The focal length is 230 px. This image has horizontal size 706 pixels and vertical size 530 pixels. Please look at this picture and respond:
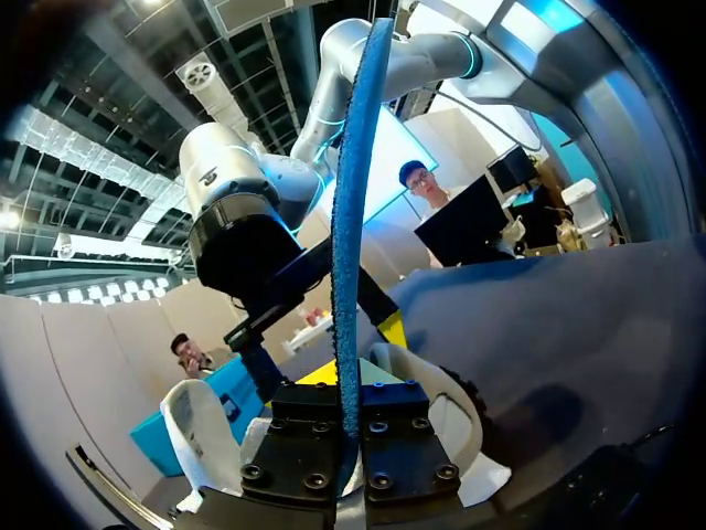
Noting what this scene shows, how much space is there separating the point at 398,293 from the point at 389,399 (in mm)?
754

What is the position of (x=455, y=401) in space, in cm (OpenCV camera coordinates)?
(5.4, 6.9, 10.0)

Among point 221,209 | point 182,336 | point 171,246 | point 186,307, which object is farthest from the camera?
point 171,246

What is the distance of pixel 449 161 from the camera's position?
213.1 centimetres

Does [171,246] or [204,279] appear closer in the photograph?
[204,279]

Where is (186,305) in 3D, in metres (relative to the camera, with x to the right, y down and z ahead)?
(-1.803, 0.386, 2.084)

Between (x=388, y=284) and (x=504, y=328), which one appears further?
(x=388, y=284)

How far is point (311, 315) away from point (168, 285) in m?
6.02

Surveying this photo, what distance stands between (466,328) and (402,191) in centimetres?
160.0

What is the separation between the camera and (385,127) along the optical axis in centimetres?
156.4

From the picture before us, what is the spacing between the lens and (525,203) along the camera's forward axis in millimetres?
1672

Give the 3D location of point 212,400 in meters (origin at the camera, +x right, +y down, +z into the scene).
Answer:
(-0.094, 0.088, 0.119)

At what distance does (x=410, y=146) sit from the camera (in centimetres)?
154.7

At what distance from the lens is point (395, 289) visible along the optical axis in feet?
2.89

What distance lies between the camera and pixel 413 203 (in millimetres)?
2063

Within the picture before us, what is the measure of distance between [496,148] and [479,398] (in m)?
3.05

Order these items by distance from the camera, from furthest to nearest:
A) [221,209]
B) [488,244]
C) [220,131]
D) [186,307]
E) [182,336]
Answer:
[186,307] → [182,336] → [488,244] → [220,131] → [221,209]

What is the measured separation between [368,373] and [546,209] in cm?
240.6

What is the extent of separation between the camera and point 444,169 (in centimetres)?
213.0

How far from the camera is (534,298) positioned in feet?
0.76

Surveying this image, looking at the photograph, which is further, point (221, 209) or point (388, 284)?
point (388, 284)

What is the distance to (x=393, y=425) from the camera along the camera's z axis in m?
0.07

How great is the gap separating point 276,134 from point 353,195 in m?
6.25
